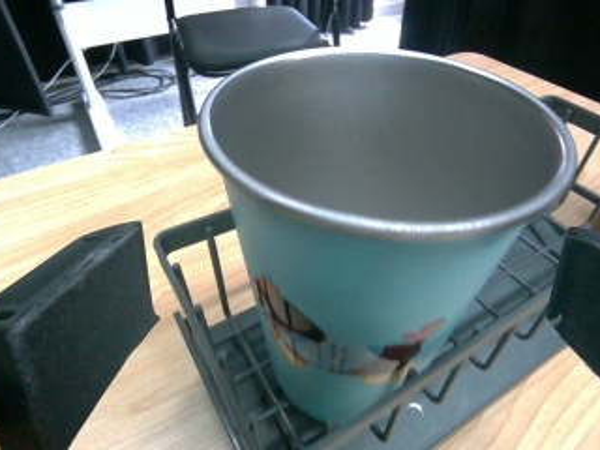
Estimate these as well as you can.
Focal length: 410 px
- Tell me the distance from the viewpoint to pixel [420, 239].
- Approximately 7 centimetres
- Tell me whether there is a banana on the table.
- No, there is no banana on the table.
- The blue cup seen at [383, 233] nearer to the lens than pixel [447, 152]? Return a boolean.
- True
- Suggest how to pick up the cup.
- Grip its sides and lift straight up.
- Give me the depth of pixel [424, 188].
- Approximately 14 centimetres
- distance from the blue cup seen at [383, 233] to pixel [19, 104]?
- Approximately 171 centimetres
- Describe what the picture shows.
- A teal cup with a metallic interior stands in a dark wire rack on a wooden table, between two black gripper fingers, with a black chair and cables in the background.
